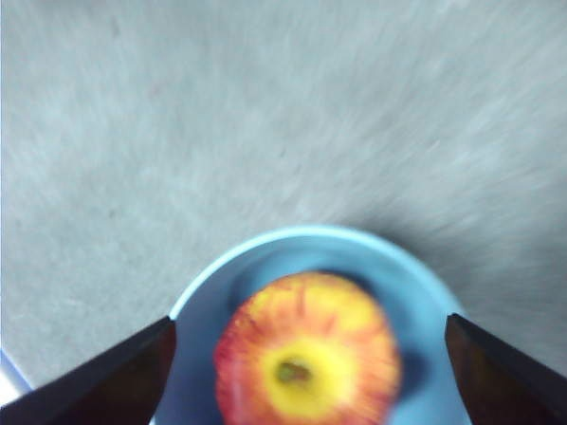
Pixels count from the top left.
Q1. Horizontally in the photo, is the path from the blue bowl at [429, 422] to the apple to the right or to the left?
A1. Left.

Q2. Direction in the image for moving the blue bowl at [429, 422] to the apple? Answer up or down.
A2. Up.

